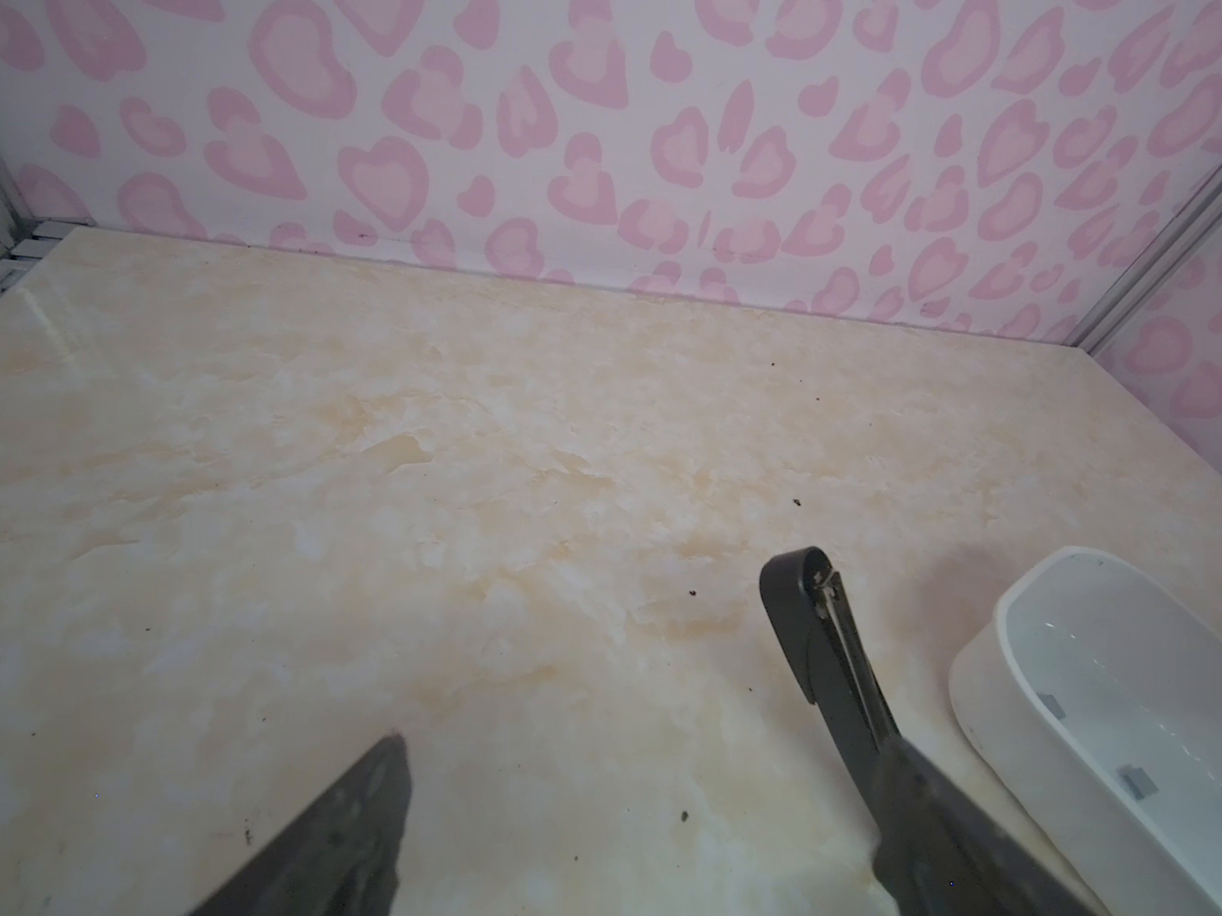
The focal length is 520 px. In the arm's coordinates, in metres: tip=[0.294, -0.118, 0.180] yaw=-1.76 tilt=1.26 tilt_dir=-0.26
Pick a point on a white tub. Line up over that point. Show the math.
White tub: pixel (1060, 641)
Going straight down, the gripper lands at: (535, 913)
Error right in the image ≈ 0.342 m
Error up in the image ≈ 0.144 m
Image right, in the arm's axes = (cos(yaw), sin(yaw)) = (cos(-1.76), sin(-1.76)) = (-0.188, -0.982)
Image up, in the arm's axes = (-sin(yaw), cos(yaw)) = (0.982, -0.188)
Move = error right · image right + error up · image up = 0.342 · (-0.188, -0.982) + 0.144 · (0.982, -0.188) = (0.077, -0.363) m
Goal = tip + move = (0.294, -0.118) + (0.077, -0.363) = (0.371, -0.481) m
Length of the move = √(0.077² + (-0.363)²) = 0.371 m
Lined up before moving (within 0.02 m)? 0.371 ≥ 0.02, so no
